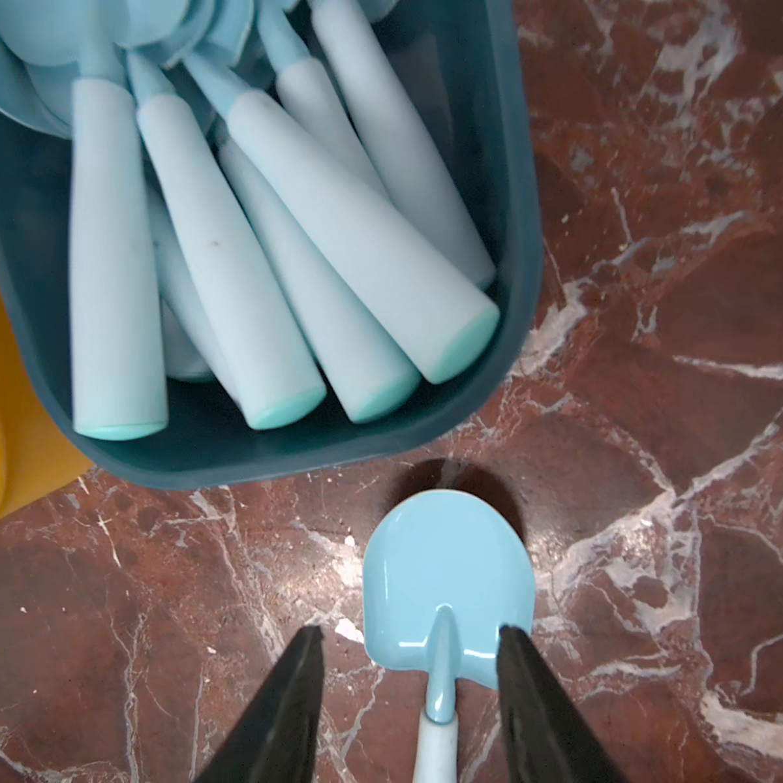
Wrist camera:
> If I push the white handle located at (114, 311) from its right side, will it move toward the centre or away from the centre of the photo?
a) away from the centre
b) toward the centre
a
> Which side of the photo is the white handle on, left or right?
a) right
b) left
b
